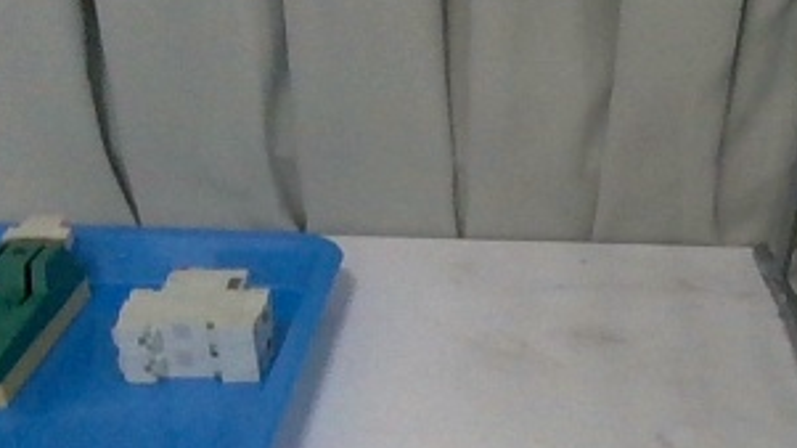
Question: Edge to edge, how wide is the white blocky component @ column 199, row 330?
Answer: 83 millimetres.

Question: How much distance separates the camera from the white blocky component @ column 199, row 330?
Answer: 575 millimetres.

